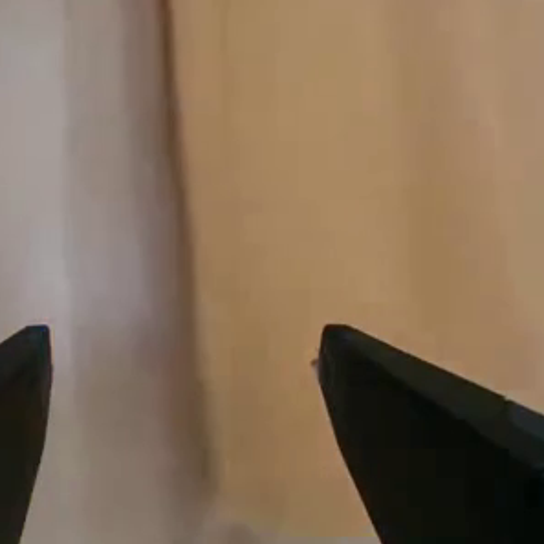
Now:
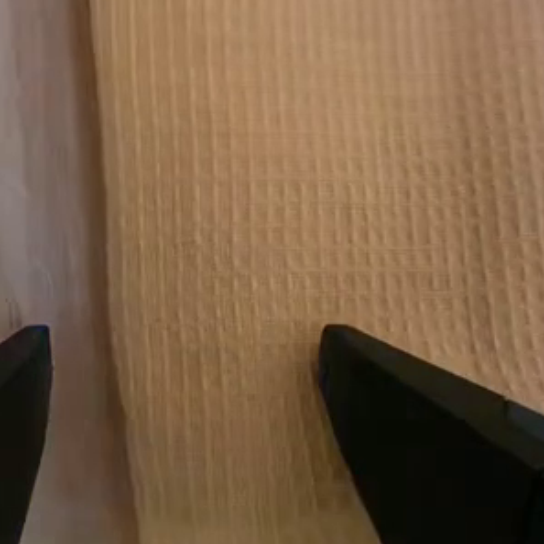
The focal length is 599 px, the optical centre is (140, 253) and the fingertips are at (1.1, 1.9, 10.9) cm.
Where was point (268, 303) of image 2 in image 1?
[289, 307]
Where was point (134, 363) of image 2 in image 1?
[209, 349]
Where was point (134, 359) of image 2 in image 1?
[209, 346]
